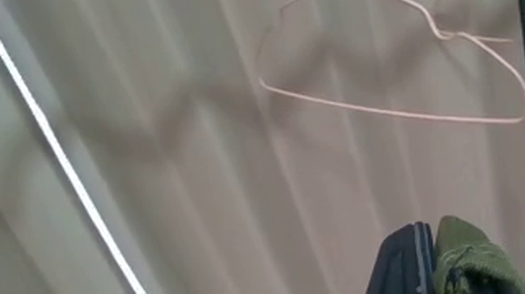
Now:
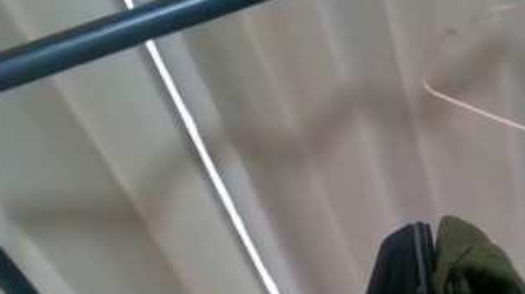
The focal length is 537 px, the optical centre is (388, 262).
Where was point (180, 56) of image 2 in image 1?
[19, 44]
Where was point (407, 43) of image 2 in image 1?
[243, 46]
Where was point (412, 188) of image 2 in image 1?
[263, 179]
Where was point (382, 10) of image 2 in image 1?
[217, 17]
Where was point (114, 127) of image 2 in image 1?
out of view
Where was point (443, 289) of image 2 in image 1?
on the gripper
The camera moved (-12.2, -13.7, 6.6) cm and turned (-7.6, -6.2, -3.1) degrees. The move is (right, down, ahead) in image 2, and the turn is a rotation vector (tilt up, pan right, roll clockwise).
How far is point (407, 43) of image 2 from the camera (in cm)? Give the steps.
In image 1: (243, 46)
Lens distortion: small
Corrected for the turn = (243, 46) rotated by (7.6, 6.2, 3.1) degrees = (311, -42)
Disparity in x = 311 - 407 = -96 px
Pixels from centre = 311 - 388 = -77 px
Depth = (focal length * move right - pixels from centre * move ahead) / disparity = (537 * (-12.2) - (-77) * 6.6) / (-96) = (-6551.4 - (-508.2)) / (-96) = -6043.2 / (-96) = 62.9 cm
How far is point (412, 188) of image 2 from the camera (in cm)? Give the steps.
In image 1: (263, 179)
Lens distortion: small
Corrected for the turn = (263, 179) rotated by (7.6, 6.2, 3.1) degrees = (327, 101)
Disparity in y = 101 - 188 = -87 px
Pixels from centre = 101 - 262 = -161 px
Depth = (focal length * move down - pixels from centre * move ahead) / disparity = (537 * (-13.7) - (-161) * 6.6) / (-87) = (-7356.9 - (-1062.6)) / (-87) = -6294.3 / (-87) = 72.3 cm
